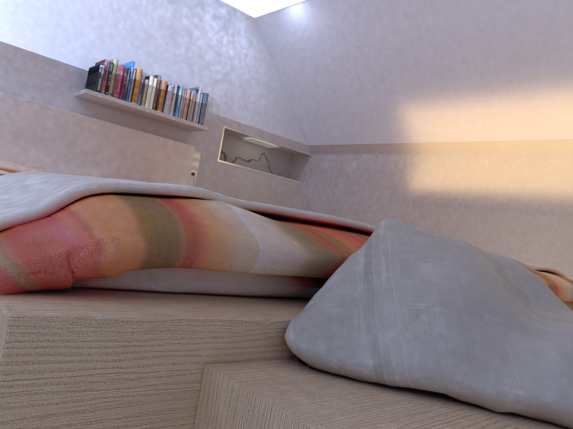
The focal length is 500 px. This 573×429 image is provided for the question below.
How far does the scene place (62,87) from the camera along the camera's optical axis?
3274mm

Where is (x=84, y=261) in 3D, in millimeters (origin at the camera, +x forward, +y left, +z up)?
(552, 224, -53)

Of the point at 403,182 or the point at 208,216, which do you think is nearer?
the point at 208,216

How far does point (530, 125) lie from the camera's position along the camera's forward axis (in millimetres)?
3111

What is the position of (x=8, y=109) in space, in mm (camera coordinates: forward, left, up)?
(2993, 1676, 633)

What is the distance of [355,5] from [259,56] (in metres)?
1.09

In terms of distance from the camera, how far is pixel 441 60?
3257mm

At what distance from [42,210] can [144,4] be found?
3385 millimetres

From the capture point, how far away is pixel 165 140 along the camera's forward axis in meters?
3.68

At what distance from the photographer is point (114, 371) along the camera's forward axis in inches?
19.8

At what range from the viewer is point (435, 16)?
3113mm

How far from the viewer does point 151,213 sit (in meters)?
0.64

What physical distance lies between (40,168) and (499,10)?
292 cm

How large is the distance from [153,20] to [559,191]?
301 centimetres

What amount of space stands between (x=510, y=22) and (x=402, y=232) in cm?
245

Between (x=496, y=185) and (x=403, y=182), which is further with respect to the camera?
(x=403, y=182)

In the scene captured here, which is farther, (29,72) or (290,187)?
(290,187)

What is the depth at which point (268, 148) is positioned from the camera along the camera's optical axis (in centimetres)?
481

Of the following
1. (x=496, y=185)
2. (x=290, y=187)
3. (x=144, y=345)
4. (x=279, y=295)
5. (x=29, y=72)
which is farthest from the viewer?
(x=290, y=187)

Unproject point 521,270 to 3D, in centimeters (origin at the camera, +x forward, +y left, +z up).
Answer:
(87, -41, -10)

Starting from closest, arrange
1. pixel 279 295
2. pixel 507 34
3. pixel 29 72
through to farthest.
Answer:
1. pixel 279 295
2. pixel 507 34
3. pixel 29 72

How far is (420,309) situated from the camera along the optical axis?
0.63 m

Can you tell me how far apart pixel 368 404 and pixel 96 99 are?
3.22 m
